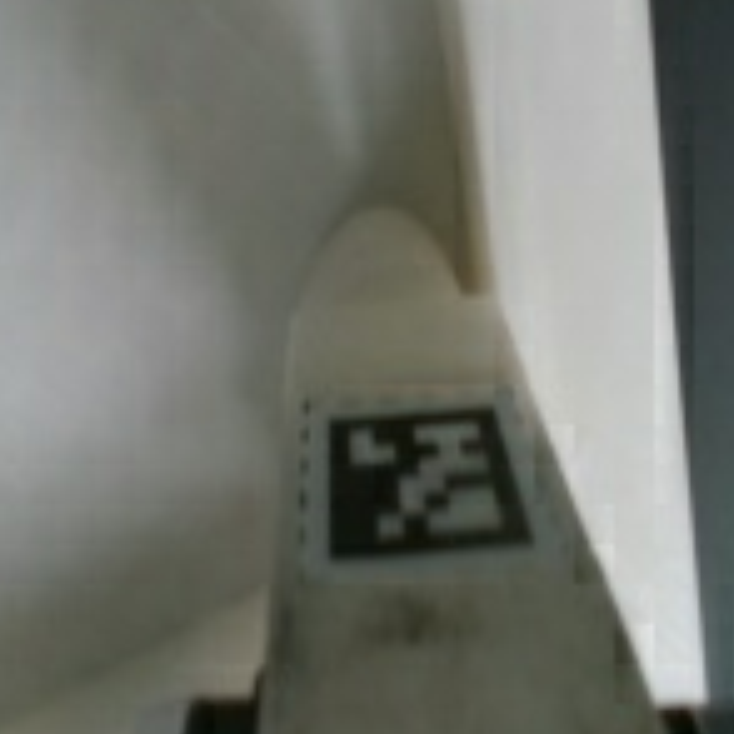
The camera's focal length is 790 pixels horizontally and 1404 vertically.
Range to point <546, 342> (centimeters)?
12.2 centimeters
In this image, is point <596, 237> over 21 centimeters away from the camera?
nope
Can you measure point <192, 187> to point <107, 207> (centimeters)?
1.5 centimeters
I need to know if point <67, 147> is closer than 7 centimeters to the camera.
nope
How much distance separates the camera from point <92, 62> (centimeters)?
13.4 centimeters
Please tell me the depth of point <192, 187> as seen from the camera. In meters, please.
0.139 meters
